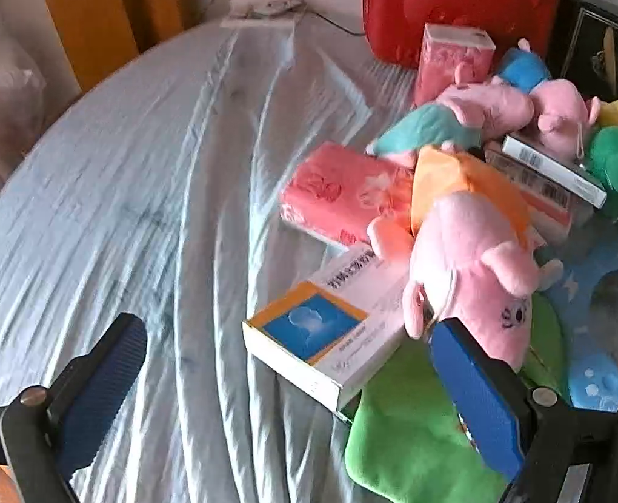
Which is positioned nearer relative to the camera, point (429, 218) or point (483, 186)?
point (429, 218)

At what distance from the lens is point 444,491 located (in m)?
0.178

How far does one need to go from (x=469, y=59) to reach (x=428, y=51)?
0.052 metres

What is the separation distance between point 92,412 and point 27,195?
480 millimetres

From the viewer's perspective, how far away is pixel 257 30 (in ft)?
1.970

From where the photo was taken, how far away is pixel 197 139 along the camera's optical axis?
0.436 metres

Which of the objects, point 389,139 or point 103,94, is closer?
point 389,139

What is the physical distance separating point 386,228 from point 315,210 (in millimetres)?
66

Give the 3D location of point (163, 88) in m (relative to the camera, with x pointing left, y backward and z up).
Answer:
(0.228, -0.514, 0.253)

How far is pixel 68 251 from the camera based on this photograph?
1.153 feet

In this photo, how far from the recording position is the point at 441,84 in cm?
40.7

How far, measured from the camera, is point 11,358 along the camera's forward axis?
0.280 m

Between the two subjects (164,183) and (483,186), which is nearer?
(483,186)

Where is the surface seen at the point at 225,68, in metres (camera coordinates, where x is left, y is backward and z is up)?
(0.126, -0.513, 0.279)

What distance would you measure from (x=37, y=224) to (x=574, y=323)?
1.889 ft

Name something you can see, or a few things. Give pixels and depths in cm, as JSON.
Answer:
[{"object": "pink tissue pack", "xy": [342, 193], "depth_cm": 30.7}, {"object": "green plush", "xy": [415, 472], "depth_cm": 18.5}, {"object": "pink pig plush", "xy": [475, 272], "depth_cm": 17.3}, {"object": "white medicine box", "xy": [324, 338], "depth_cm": 21.5}, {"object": "round worktop", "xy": [142, 193], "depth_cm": 39.3}]

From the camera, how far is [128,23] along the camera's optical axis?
0.637m

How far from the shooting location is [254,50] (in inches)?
21.96
